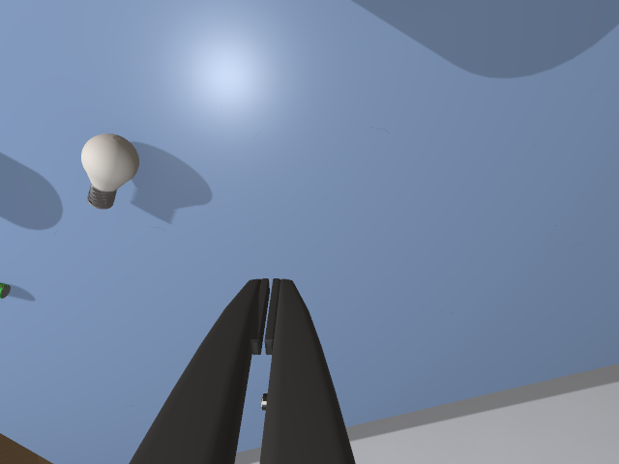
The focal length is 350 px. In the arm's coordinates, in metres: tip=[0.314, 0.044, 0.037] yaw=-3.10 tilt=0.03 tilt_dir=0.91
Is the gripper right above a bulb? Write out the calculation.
Bulb: at (108, 167)
Going straight down, the gripper lands at: (295, 132)
Error right in the picture ≈ -0.098 m
Error up in the picture ≈ -0.011 m
Picture right, in the arm's axes = (cos(yaw), sin(yaw)) = (cos(-3.10), sin(-3.10)) = (-0.999, -0.042)
Picture up, in the arm's axes = (-sin(yaw), cos(yaw)) = (0.042, -0.999)
Move = error right * picture right + error up * picture up = -0.098 * (-0.999, -0.042) + (-0.011) * (0.042, -0.999) = (0.097, 0.015) m
Goal = tip + move = (0.314, 0.044) + (0.097, 0.015) = (0.411, 0.059) m
Length of the move = sqrt(0.097^2 + 0.015^2) = 0.098 m
Lined up (within 0.02 m)? 0.098 >= 0.02, so no
